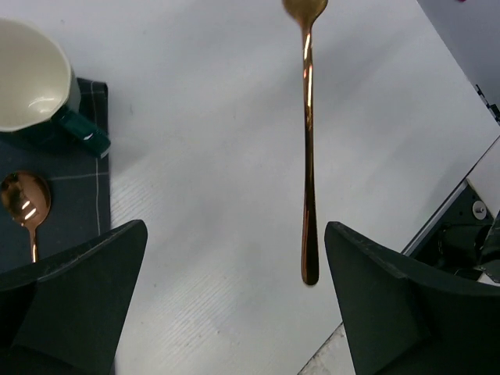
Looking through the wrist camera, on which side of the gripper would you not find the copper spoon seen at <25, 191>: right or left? right
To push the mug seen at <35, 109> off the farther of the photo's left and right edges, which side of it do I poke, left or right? left
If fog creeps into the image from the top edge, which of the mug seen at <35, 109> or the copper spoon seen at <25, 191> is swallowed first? the mug
